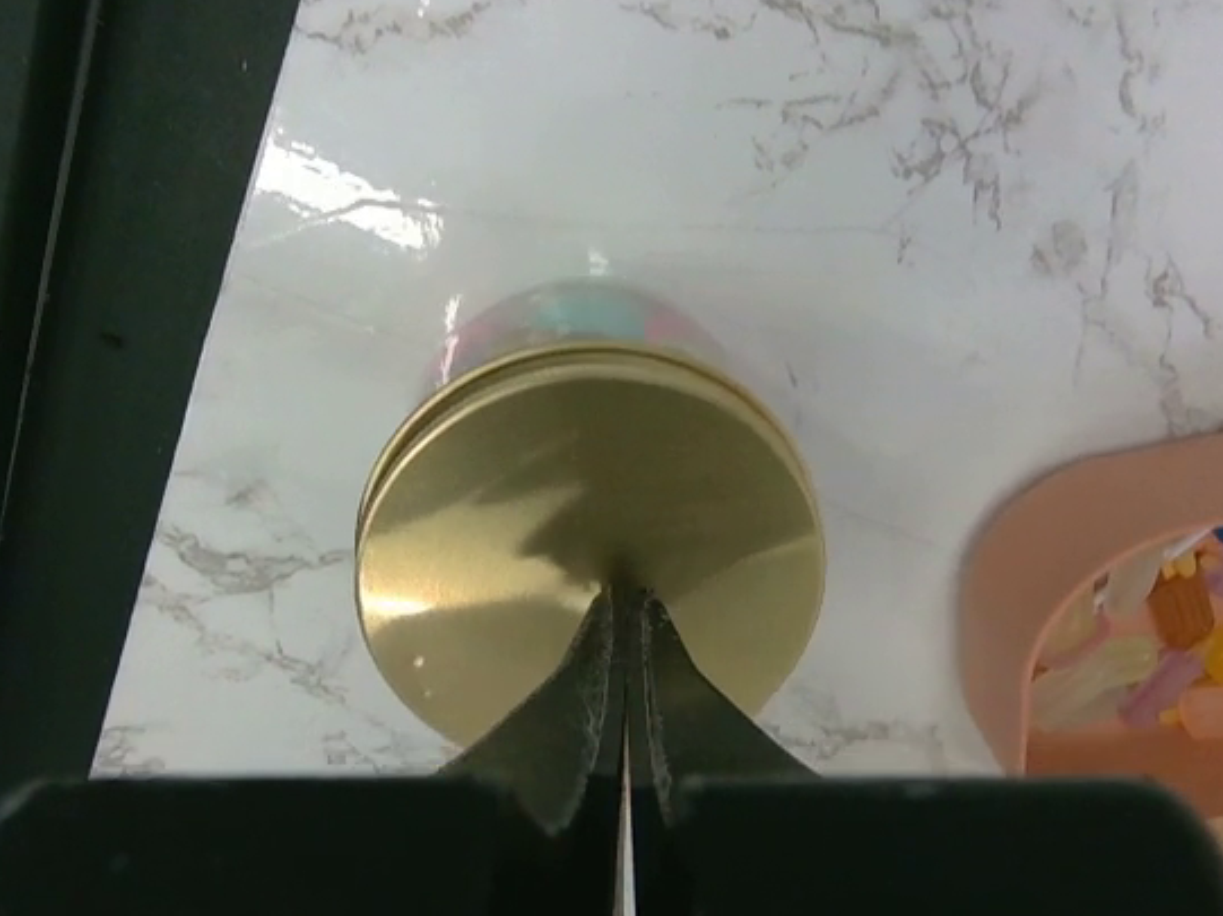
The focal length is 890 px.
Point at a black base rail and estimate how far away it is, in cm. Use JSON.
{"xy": [102, 290], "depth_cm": 18.8}
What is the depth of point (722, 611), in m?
0.155
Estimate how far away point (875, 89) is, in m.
0.184
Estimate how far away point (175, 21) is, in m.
0.166
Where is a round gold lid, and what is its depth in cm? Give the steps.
Position in the image: (591, 543)
Opposite edges: (356, 561), (817, 508)
Size in pixels = √((817 − 356)² + (561 − 508)²) = 464 px
True size ≈ 7.7 cm
Distance from the camera = focal length × true size ÷ size in pixels = 890 × 7.7 ÷ 464 = 14.8 cm
